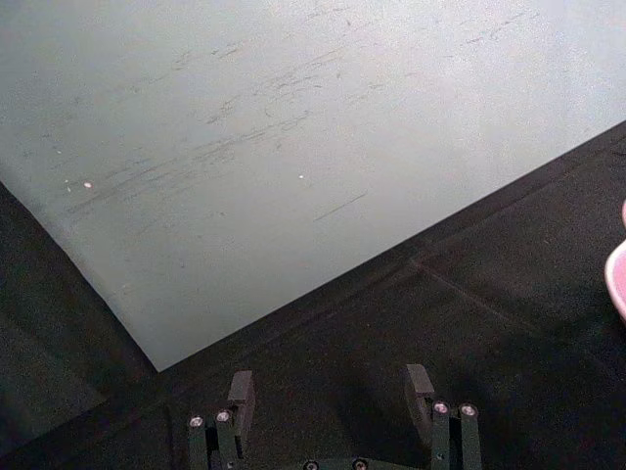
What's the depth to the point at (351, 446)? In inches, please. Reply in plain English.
About 10.4 inches.
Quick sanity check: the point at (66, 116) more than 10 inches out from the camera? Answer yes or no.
Yes
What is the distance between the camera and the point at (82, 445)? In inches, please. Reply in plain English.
Somewhere near 14.4 inches.
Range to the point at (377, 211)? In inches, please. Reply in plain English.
Estimated at 31.1 inches.
